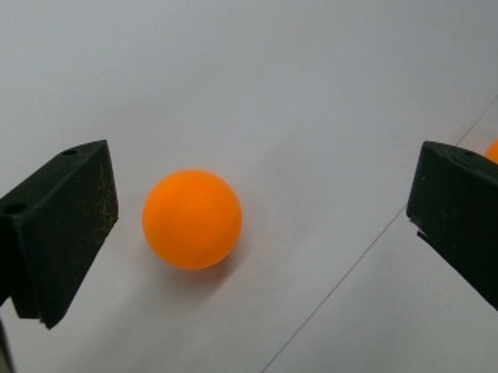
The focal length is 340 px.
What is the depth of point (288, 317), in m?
0.143
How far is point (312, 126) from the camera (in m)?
0.189
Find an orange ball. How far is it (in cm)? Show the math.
Location: (192, 210)
Endpoints: (157, 184), (226, 254)
Apparent size = √((226 − 157)² + (254 − 184)²) = 98 px
Actual size ≈ 3.8 cm
Depth = focal length × actual size / apparent size = 340 × 3.8 / 98 = 13.2 cm
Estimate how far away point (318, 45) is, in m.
0.218
